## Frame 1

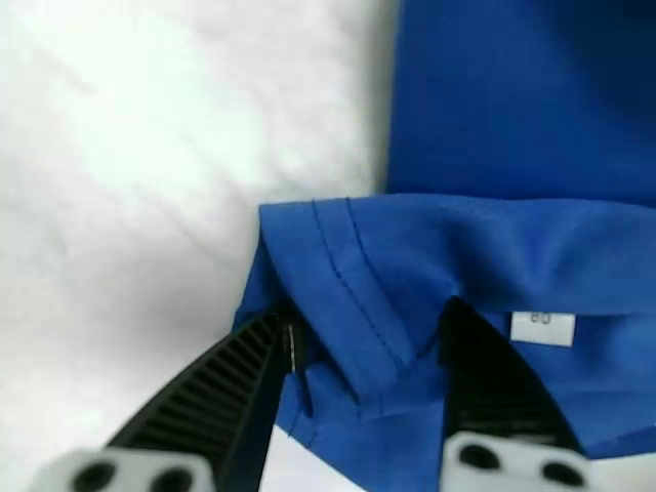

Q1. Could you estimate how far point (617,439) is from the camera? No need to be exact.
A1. ~0.14 metres

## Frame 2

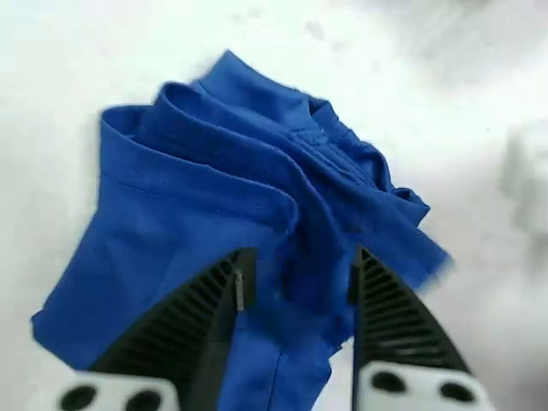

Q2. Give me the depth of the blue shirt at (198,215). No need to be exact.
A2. ~0.18 metres

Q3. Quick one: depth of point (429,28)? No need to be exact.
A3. ~0.18 metres

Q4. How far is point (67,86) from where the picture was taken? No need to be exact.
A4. ~0.19 metres

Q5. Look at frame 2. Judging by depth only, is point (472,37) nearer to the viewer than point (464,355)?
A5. Yes

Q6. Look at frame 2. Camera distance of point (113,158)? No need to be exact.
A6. ~0.18 metres

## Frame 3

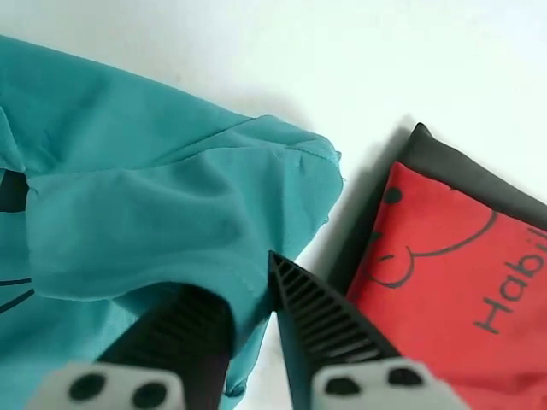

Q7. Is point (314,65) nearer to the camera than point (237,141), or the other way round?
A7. Point (237,141)

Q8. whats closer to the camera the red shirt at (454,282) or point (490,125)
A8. The red shirt at (454,282)

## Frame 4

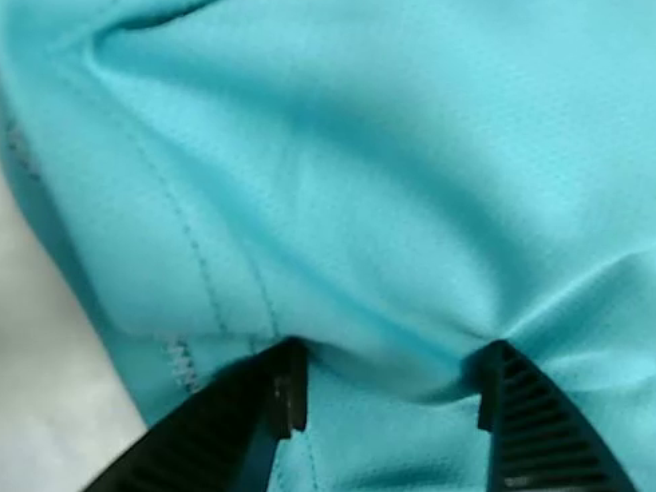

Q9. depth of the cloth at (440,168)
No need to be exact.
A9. ~0.11 metres

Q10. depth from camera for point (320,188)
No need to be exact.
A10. ~0.11 metres

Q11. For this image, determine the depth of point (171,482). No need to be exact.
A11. ~0.09 metres

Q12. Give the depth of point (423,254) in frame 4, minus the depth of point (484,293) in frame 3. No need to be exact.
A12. -0.08 metres

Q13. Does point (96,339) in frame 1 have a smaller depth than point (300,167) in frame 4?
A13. No

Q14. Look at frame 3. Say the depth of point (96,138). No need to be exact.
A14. ~0.18 metres

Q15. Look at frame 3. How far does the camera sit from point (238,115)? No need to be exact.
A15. ~0.19 metres

